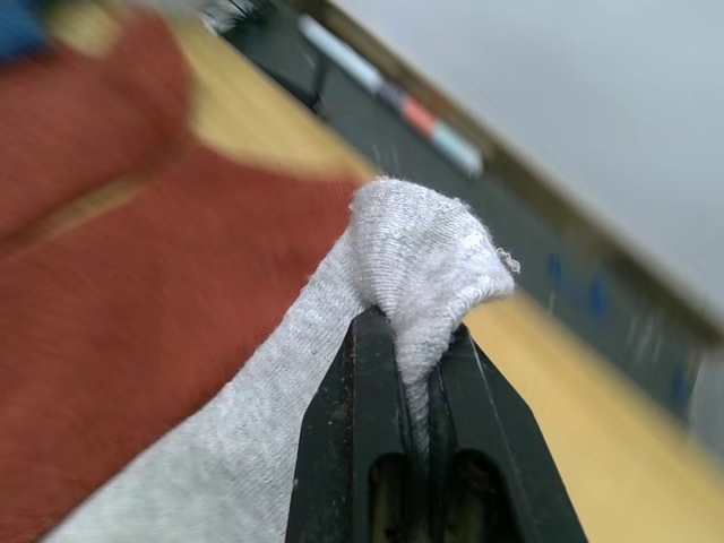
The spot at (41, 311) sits 13.7 cm from the camera.
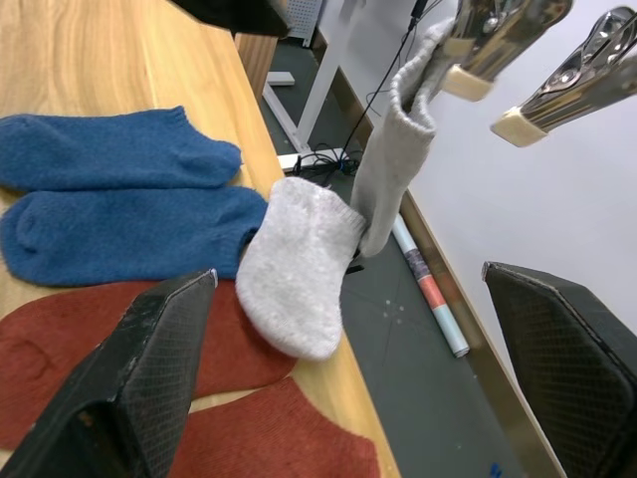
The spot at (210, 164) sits 31.7 cm from the camera.
